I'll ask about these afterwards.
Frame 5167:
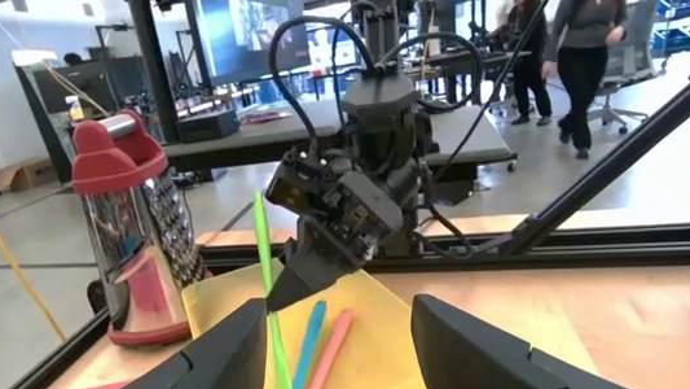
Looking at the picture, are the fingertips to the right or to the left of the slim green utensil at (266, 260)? right
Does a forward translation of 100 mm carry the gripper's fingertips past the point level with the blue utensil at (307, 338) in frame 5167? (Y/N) N
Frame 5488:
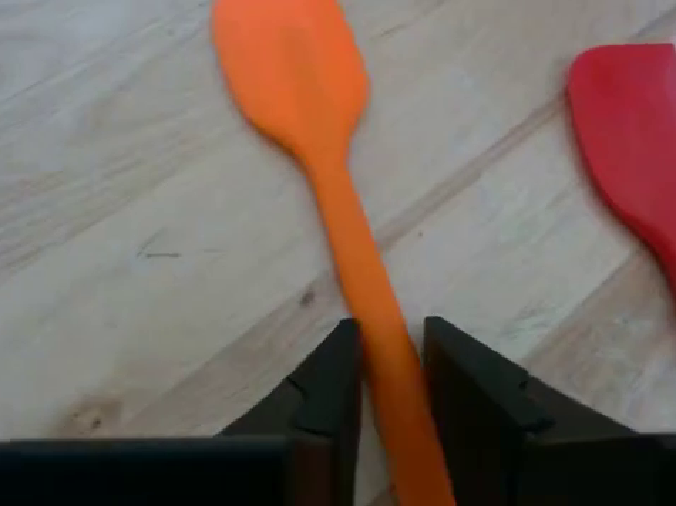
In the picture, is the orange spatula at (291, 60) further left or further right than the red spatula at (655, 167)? left
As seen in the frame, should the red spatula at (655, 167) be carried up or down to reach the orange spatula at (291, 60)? up
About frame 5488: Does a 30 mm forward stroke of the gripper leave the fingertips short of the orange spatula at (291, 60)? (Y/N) N
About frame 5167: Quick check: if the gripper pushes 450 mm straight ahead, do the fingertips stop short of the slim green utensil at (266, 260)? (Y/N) N
